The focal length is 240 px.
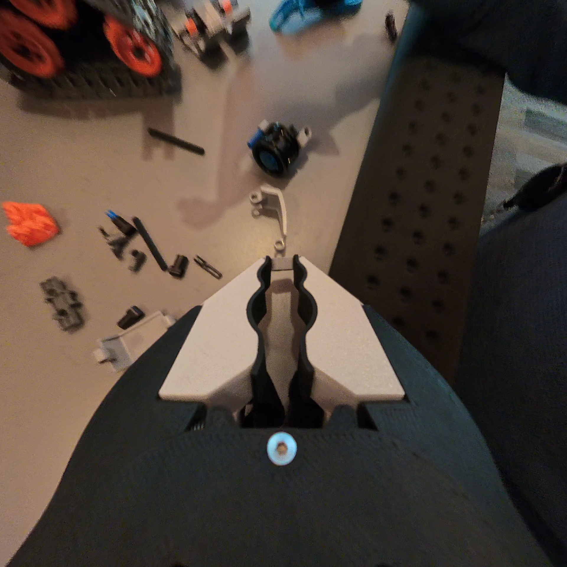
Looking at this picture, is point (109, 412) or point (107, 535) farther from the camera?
point (109, 412)

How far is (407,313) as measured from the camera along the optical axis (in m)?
0.157

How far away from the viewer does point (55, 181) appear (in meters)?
0.182

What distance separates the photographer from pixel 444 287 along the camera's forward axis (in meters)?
0.163

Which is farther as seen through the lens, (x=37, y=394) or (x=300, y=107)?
(x=300, y=107)

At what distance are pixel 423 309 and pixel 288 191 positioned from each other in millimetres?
132

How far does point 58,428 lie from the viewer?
0.494ft

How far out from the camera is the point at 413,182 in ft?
0.580

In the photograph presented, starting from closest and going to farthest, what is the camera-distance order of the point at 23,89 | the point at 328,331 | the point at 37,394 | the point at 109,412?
the point at 109,412 → the point at 328,331 → the point at 37,394 → the point at 23,89

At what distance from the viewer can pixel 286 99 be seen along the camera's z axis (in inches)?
8.25

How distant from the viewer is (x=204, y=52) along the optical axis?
20.6 centimetres

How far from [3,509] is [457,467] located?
0.788 ft

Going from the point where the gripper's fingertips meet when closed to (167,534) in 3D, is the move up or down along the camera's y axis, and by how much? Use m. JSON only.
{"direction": "down", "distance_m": 0.056}

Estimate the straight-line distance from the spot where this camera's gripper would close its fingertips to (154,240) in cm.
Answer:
10.2

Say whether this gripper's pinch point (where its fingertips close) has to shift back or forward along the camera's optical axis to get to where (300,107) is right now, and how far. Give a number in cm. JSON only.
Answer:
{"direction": "forward", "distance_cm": 5.7}

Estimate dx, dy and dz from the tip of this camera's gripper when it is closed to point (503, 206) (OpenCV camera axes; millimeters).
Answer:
(187, -50, 51)

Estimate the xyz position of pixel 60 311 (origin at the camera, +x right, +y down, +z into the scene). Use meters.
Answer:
(-0.149, 0.019, 0.159)

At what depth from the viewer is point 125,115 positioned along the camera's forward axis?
0.197 metres

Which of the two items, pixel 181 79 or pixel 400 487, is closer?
pixel 400 487

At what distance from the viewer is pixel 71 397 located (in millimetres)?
154

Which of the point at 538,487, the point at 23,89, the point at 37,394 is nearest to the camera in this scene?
the point at 538,487

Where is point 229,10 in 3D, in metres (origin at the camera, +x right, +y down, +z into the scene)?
(-0.049, -0.247, 0.215)

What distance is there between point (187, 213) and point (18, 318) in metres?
0.133

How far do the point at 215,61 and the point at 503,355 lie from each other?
32.3cm

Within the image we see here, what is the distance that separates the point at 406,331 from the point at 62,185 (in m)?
0.272

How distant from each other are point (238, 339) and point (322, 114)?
0.713ft

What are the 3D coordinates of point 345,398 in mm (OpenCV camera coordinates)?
(16, 31, 64)
